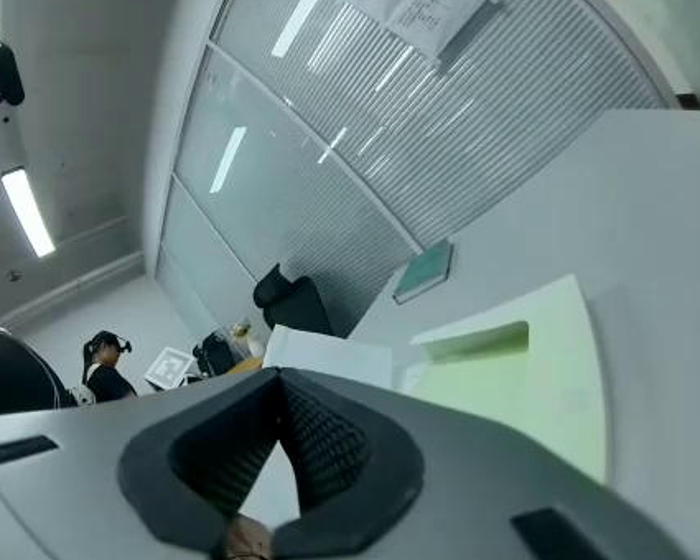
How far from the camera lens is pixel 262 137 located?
3.810 ft

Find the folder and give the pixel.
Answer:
[527,371]

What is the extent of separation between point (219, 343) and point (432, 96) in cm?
286.1

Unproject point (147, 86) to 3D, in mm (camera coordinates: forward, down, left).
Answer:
(1275, -1655, 1638)

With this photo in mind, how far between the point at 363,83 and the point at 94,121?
2.92 metres

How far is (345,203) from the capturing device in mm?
1165

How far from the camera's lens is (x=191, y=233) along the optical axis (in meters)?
1.93

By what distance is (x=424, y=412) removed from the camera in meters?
0.08

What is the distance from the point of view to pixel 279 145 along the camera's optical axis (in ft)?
3.77

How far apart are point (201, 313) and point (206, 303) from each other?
31.1 centimetres

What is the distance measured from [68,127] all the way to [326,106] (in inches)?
111.78

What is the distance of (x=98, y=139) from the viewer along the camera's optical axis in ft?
5.27

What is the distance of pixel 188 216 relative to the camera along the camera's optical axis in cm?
184.2

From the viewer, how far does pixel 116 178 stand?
7.255 feet

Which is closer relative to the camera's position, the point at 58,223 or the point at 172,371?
the point at 172,371

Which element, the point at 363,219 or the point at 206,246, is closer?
the point at 363,219

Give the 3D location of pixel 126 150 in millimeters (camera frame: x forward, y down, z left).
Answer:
(1863, -1466, 2495)

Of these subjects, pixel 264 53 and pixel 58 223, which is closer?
pixel 264 53
